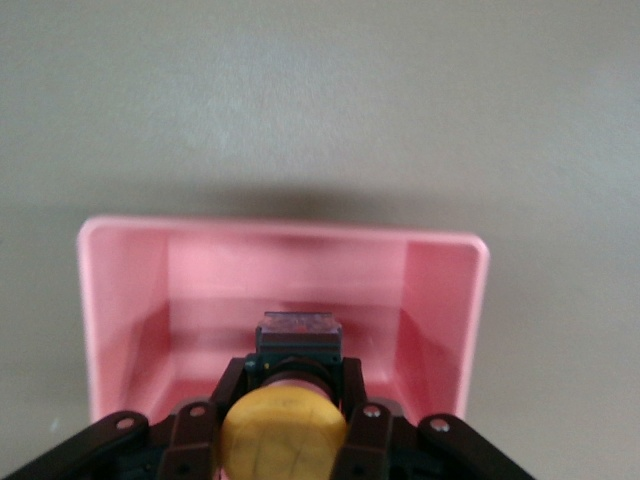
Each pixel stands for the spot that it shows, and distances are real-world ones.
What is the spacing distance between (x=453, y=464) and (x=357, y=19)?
0.19m

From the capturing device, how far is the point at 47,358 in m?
0.21

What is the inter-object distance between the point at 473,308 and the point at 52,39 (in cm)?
22.1

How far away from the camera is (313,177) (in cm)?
20.1

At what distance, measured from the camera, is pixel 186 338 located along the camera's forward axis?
0.692 feet

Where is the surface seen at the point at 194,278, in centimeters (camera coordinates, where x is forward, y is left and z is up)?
(20.4, 6.8, -2.0)

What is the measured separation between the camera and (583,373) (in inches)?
9.43

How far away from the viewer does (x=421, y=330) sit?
19.3 centimetres

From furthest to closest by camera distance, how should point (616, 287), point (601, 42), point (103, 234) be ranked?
point (616, 287)
point (601, 42)
point (103, 234)

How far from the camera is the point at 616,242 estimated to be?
0.22m

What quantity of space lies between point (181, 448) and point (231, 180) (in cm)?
13.1

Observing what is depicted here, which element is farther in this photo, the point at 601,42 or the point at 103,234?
the point at 601,42

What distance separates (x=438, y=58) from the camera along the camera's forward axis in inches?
7.65

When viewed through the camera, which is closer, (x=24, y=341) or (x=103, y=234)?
(x=103, y=234)

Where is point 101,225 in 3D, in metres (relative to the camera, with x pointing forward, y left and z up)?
(0.131, 0.076, 0.005)

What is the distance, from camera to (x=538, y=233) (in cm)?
21.8

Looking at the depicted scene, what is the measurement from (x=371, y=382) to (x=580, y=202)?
6.20 inches

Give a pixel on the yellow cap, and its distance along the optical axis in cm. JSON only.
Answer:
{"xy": [282, 433], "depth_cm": 10.8}
